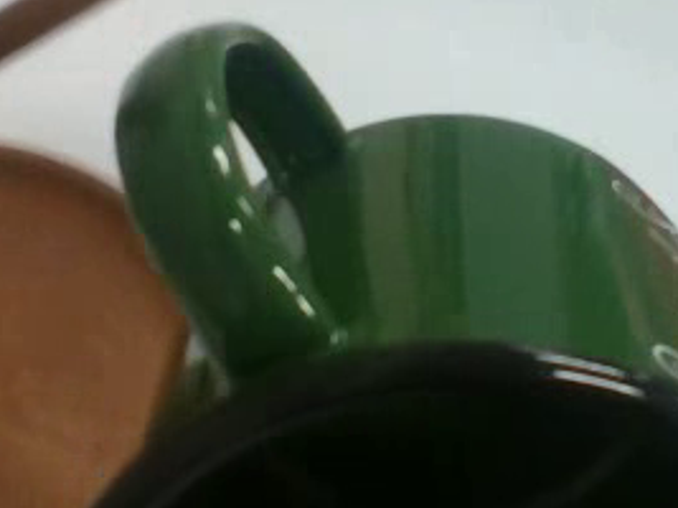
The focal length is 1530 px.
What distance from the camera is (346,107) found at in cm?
46.3

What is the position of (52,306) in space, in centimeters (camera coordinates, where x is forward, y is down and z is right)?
(41.0, 1.3, -7.4)

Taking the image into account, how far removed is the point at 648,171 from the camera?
459mm

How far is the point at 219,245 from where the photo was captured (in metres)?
0.139

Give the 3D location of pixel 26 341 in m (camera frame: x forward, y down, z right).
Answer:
(0.405, 0.022, -0.079)

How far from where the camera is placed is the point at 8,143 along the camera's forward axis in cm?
44.7

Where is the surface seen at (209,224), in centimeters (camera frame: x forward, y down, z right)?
(13.9, -0.3, -1.1)

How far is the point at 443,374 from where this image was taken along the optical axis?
0.136m

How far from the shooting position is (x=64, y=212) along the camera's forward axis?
0.420m

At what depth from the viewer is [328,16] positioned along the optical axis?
0.479m

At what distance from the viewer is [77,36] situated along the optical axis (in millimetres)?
469

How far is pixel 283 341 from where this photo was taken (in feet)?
0.465
